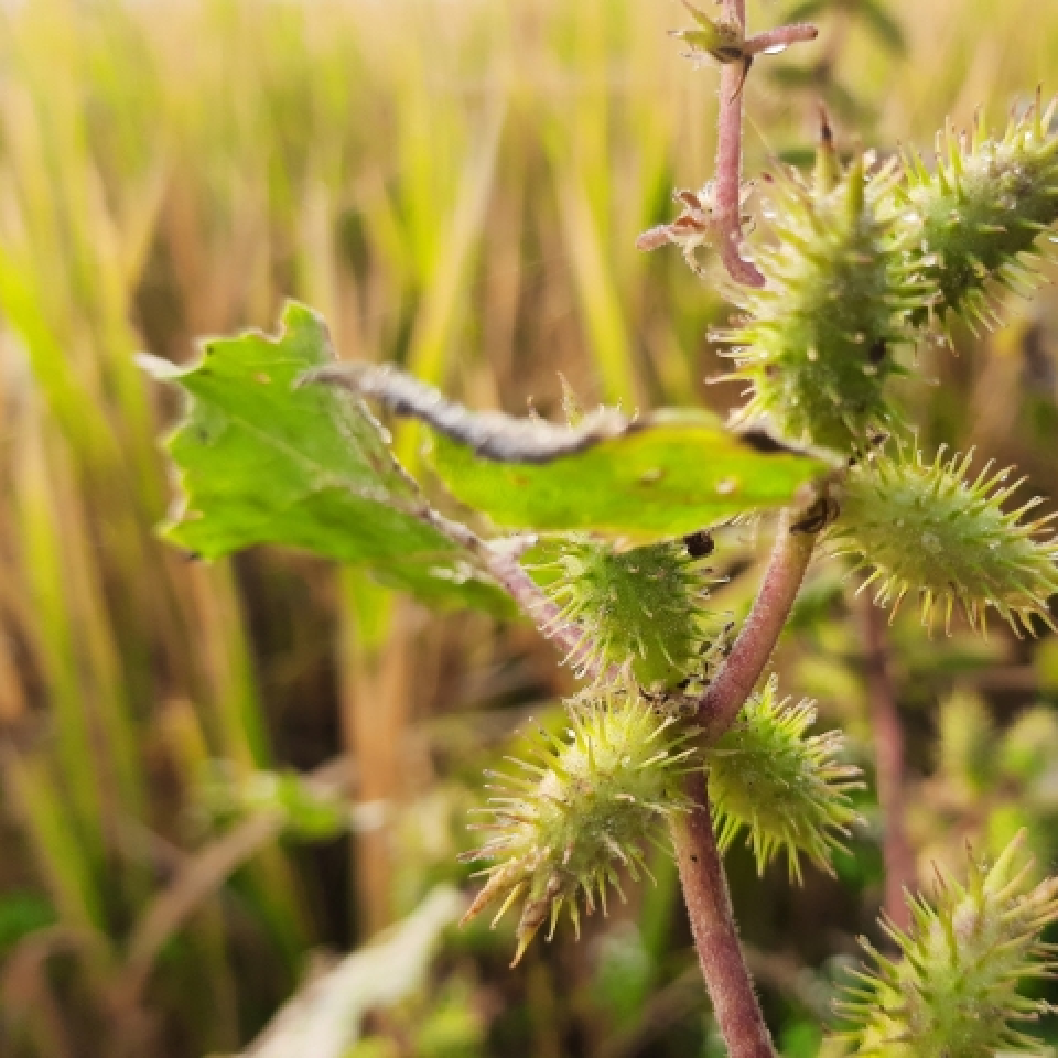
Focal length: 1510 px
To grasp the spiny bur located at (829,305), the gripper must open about 0.014 m.
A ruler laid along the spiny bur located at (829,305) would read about 0.021 m.
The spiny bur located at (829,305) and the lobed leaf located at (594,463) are 0.020 m apart.
